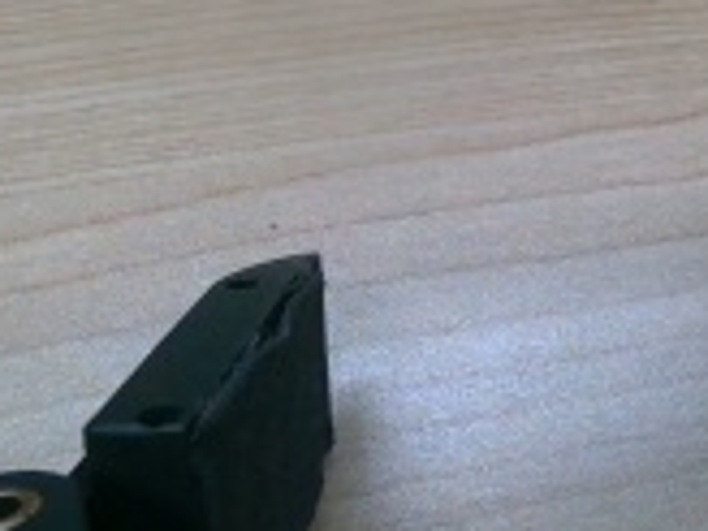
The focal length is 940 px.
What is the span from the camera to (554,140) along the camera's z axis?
0.417 ft

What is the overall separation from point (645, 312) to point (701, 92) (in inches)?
1.44

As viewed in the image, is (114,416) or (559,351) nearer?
(114,416)

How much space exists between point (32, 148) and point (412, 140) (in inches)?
2.05

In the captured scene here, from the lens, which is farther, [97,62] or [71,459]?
[97,62]

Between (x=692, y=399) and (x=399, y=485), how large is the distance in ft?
0.12

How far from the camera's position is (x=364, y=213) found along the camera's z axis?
0.412ft

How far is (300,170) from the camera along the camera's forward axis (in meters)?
0.13

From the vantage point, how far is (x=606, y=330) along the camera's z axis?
112 millimetres

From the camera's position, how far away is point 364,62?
0.14 m

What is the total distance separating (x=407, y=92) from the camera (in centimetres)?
13.4

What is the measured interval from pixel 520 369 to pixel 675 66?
0.173ft

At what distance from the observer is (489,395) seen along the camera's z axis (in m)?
0.11

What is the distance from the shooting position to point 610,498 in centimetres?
10.2

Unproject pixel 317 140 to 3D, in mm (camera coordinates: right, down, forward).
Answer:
(-4, -17, 132)

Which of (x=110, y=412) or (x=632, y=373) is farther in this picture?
(x=632, y=373)

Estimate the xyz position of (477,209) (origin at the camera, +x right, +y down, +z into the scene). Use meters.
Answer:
(0.017, -0.007, 0.123)

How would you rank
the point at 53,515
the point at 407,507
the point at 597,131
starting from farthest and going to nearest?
the point at 597,131 > the point at 407,507 > the point at 53,515

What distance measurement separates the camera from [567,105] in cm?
13.0

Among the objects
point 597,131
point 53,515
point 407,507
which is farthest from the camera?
point 597,131

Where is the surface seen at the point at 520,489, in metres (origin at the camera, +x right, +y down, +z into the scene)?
(0.019, 0.025, 0.104)

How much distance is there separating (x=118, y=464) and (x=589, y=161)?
0.258 ft

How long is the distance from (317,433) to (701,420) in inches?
1.76
